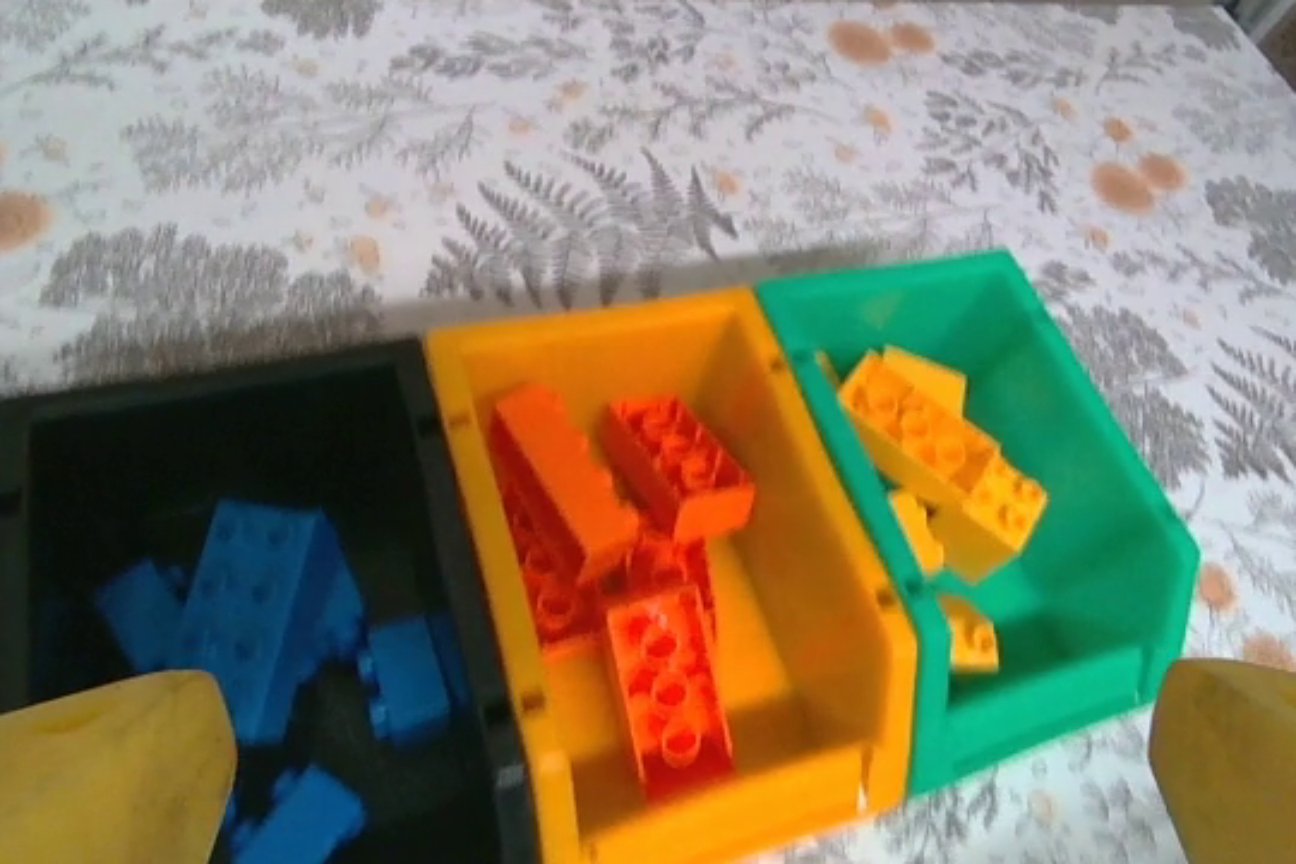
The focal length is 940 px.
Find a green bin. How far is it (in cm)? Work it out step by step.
Pixel: (1100, 512)
Edge pixels: (927, 261), (1072, 733)
Size in the image = sqrt((1072 - 927)**2 + (733 - 261)**2) = 494 px
Physical size ~ 18.3 cm
Distance = focal length * physical size / size in the image = 940 * 18.3 / 494 = 34.8 cm
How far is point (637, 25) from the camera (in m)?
0.54
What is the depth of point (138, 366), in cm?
35.9
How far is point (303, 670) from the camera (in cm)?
29.5
